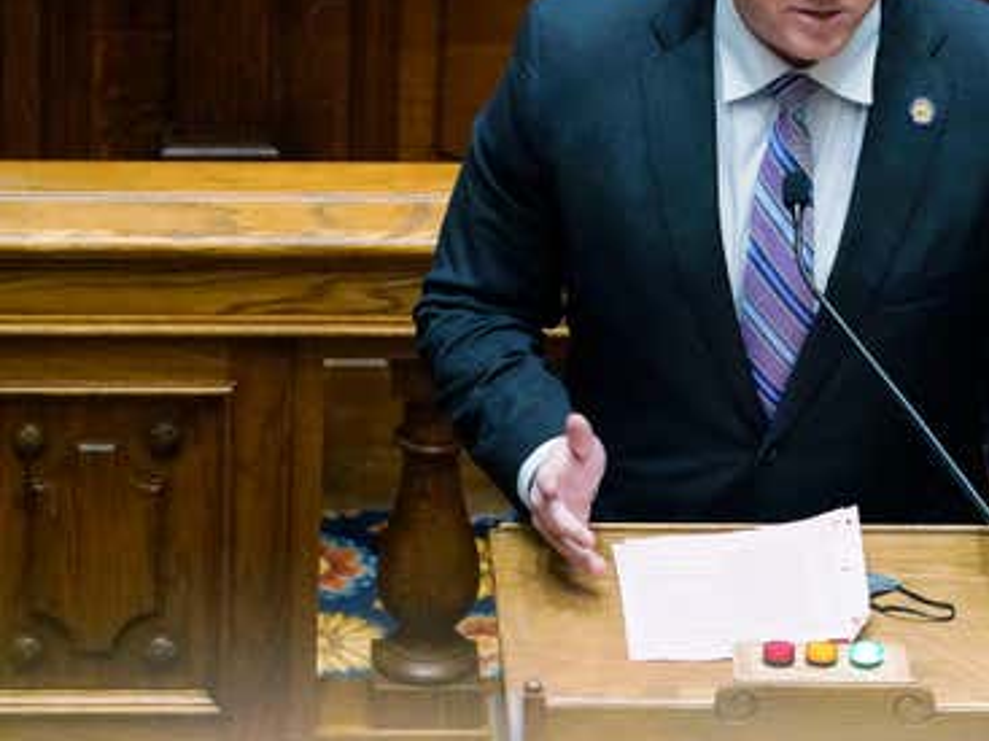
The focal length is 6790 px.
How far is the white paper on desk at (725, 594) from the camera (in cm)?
525.8
